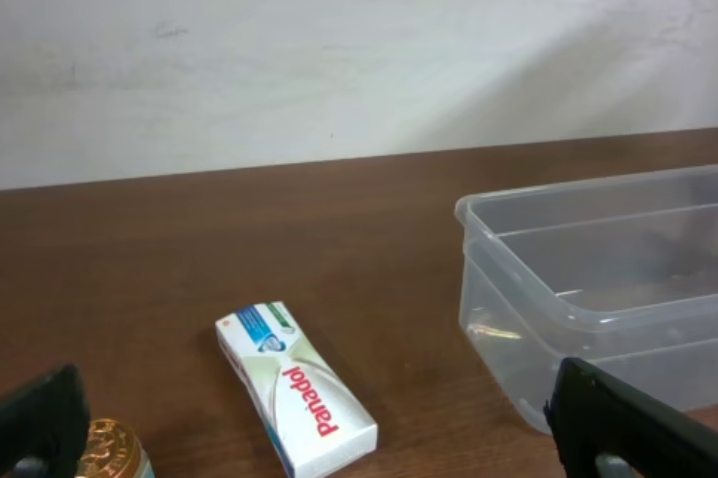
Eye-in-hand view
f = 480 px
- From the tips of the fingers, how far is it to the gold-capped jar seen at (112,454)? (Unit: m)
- 0.166 m.
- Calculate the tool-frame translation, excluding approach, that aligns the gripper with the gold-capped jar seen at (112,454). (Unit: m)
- Left by 0.093 m / down by 0.116 m.
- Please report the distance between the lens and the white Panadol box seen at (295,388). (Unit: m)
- 0.275 m.
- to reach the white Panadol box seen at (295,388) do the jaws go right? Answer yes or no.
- No.
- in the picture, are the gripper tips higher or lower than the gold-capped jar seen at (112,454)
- Higher.
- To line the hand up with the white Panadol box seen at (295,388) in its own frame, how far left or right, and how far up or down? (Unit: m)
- Left by 0.015 m / down by 0.137 m.
